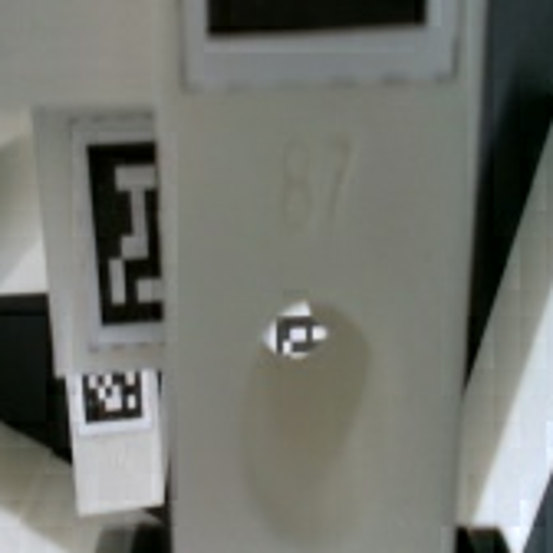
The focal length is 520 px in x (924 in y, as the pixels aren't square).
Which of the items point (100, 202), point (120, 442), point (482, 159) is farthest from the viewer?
point (482, 159)

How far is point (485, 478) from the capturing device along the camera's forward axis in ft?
0.621

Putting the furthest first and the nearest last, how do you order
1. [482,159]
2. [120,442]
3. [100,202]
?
1. [482,159]
2. [120,442]
3. [100,202]

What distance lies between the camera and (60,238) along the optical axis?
95 mm

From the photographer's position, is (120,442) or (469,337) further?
(469,337)

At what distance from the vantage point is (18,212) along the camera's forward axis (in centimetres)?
10.6

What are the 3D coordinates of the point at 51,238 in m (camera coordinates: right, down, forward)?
(-0.042, -0.004, 0.096)

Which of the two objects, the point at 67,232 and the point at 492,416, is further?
the point at 492,416

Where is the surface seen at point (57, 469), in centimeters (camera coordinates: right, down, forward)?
(-8.8, 4.3, 20.7)

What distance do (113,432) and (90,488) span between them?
0.048ft

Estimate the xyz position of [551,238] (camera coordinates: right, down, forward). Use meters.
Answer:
(0.095, -0.007, 0.183)

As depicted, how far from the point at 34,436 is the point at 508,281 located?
7.52 inches

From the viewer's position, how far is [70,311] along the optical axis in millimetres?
97

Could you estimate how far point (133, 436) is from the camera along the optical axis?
0.584ft

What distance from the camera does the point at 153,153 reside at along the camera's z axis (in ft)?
0.306

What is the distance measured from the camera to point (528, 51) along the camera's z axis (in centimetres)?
19.2

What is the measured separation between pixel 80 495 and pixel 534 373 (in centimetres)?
15.9

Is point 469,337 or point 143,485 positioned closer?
point 143,485

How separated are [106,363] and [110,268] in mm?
11

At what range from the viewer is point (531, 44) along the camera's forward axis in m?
0.192

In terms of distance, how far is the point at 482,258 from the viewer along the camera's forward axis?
0.205m

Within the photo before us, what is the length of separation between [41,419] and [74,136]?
14.0 cm
